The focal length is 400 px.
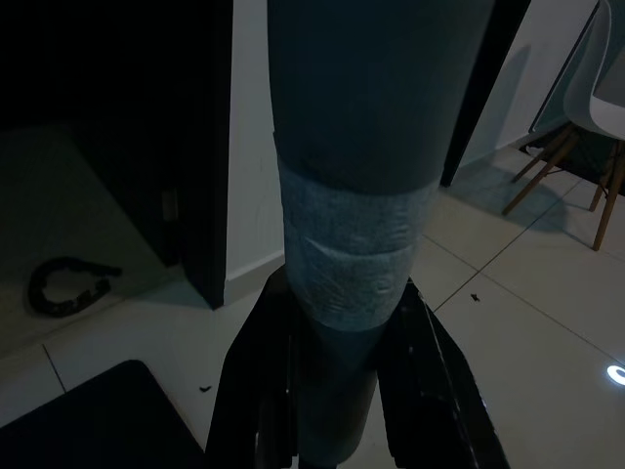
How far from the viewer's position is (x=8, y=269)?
3.104 feet

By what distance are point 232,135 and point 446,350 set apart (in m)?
0.716

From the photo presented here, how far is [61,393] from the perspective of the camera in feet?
2.542

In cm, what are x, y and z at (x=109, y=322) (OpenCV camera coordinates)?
(-46.4, 20.3, 88.9)

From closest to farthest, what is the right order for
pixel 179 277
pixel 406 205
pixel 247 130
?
1. pixel 406 205
2. pixel 247 130
3. pixel 179 277

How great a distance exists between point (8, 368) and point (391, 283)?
99.4cm

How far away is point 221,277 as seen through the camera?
0.917 meters

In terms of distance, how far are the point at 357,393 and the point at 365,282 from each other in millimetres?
36

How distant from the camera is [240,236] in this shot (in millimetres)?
891

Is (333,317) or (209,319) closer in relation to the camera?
(333,317)

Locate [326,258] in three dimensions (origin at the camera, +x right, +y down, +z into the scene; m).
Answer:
(0.002, 0.004, 0.062)

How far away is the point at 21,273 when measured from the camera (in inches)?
37.22

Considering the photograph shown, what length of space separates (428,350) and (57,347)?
0.976 meters

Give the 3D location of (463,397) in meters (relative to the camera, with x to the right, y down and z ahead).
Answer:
(0.024, 0.027, 0.064)

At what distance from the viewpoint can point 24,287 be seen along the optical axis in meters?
0.919

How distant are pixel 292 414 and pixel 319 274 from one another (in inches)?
0.89

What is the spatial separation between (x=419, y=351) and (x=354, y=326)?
0.039ft

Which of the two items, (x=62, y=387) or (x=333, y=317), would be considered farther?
(x=62, y=387)

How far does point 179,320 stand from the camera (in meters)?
0.923

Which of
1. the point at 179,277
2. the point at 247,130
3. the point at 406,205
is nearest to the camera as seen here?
the point at 406,205

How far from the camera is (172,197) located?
90.4cm

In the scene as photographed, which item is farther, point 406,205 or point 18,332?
point 18,332

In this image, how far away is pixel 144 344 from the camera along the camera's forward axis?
34.11 inches
